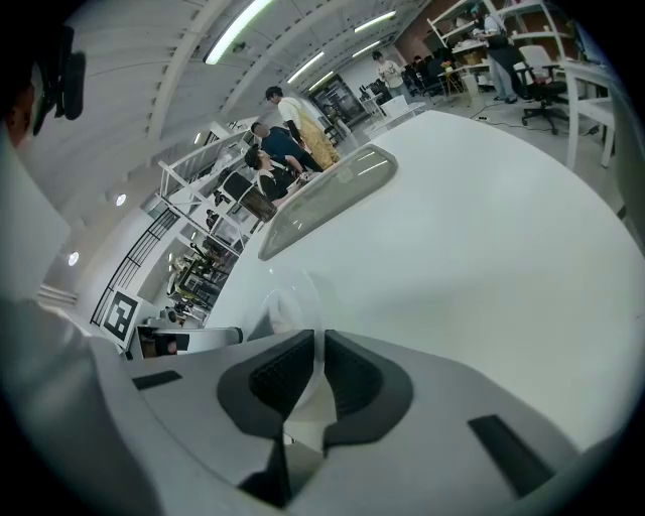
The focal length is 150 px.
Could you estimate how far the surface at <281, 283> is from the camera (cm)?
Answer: Estimated at 25 centimeters.
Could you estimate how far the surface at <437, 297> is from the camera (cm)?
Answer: Estimated at 9 centimeters.
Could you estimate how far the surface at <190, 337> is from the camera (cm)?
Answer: Estimated at 12 centimeters.
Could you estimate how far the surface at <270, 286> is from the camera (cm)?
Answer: Estimated at 27 centimeters.
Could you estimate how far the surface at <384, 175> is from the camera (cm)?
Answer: Estimated at 21 centimeters.
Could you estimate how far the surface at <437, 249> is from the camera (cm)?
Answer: Estimated at 11 centimeters.
